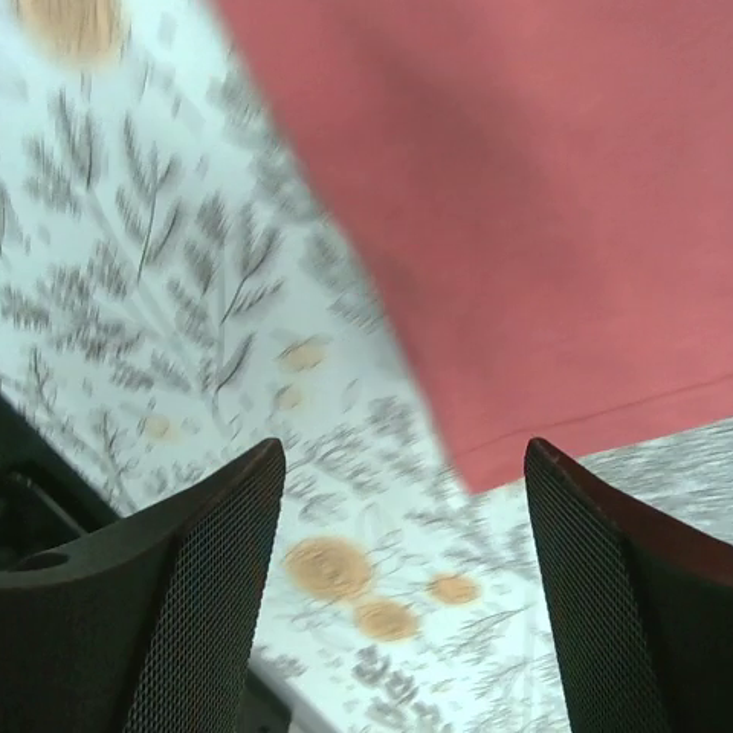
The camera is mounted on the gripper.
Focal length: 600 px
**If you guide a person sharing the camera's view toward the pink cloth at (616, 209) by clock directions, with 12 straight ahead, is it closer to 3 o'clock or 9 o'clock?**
3 o'clock

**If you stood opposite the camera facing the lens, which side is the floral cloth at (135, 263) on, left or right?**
right

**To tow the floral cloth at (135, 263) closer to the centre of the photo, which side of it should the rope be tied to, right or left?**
right

